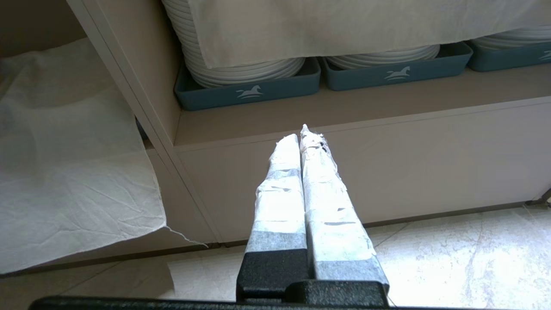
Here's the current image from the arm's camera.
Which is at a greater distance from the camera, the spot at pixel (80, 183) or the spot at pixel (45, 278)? the spot at pixel (45, 278)
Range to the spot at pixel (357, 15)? 42.2cm
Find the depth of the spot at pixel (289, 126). 47.8cm
